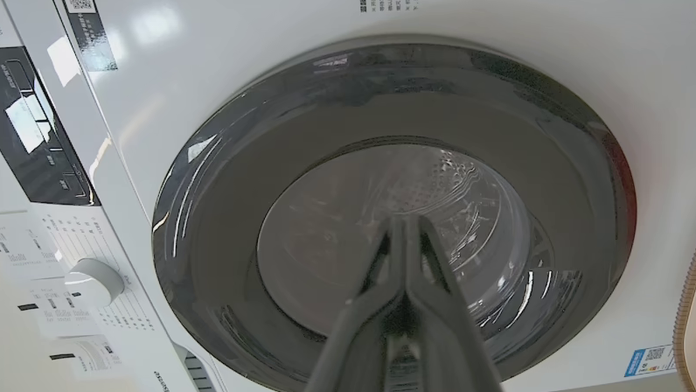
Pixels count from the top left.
### From pixel x=496, y=67, how far is the dark display panel @ x=20, y=124? A rough figure will do. Tell me briefly.
Roughly 458 mm in a straight line.

### Depth to the dark display panel @ x=20, y=124, please. A rough figure will do. Answer in a sentence.
That's 454 mm.

### Which one is more distant from the lens: pixel x=365, y=185 or pixel x=539, y=384? Answer in a sentence.
I'd go with pixel x=539, y=384.

### Looking at this photo, is pixel x=313, y=190 or pixel x=496, y=67 farther from where the picture was taken? Tell me briefly.
Farther: pixel x=313, y=190

### Hey, which is nearer the camera, pixel x=441, y=11 or pixel x=164, y=150? Answer in a sentence.
Pixel x=441, y=11 is closer to the camera.

### How far does pixel x=320, y=71 lie from the point of view of this shot? A rough figure will do. Tell me briefly.
349 mm.

### Give an estimate of the distance between pixel x=320, y=71 and pixel x=365, y=185. A rough figure will do. Tell me briefly.
About 162 mm apart.

